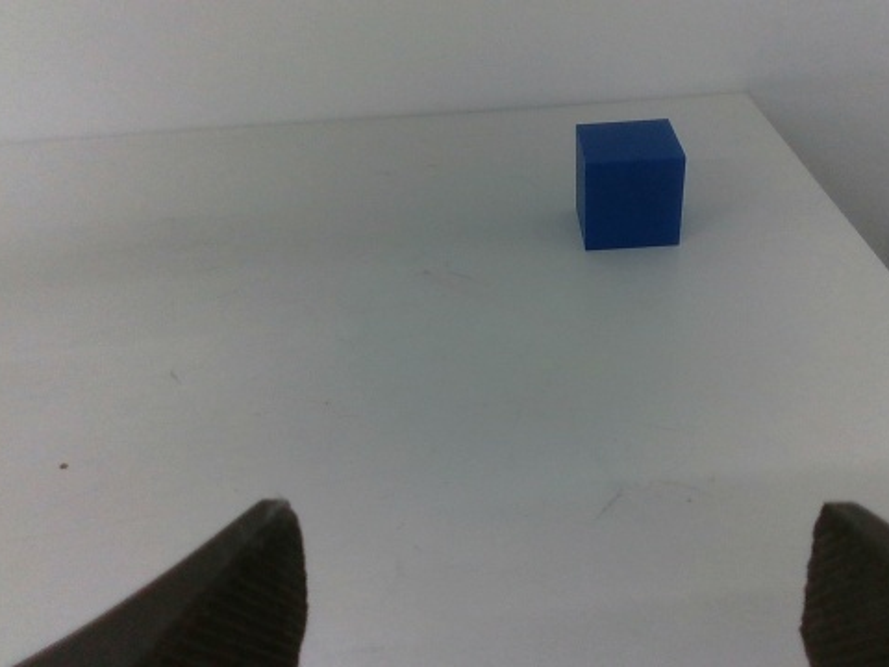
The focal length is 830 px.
Determine the lateral and vertical displacement of the end effector required to align it with the blue cube in the gripper frame. Give it in cm. No need to be exact. Just the number. Count left and up as positive.
Answer:
(-5, 1)
